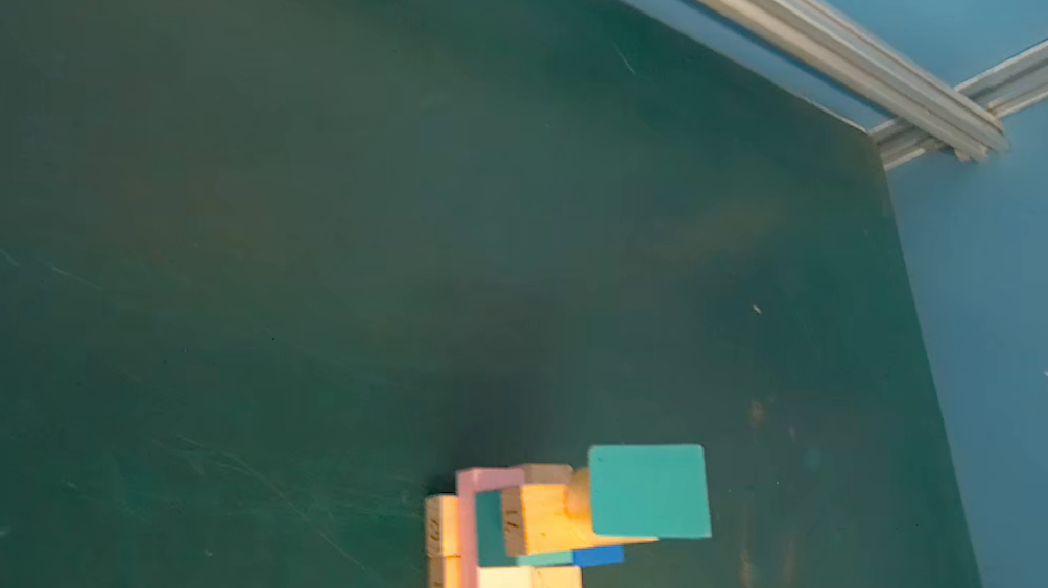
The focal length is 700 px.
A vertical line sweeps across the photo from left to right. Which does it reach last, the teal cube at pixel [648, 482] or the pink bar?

the teal cube

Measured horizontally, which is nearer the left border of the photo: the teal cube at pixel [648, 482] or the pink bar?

the pink bar

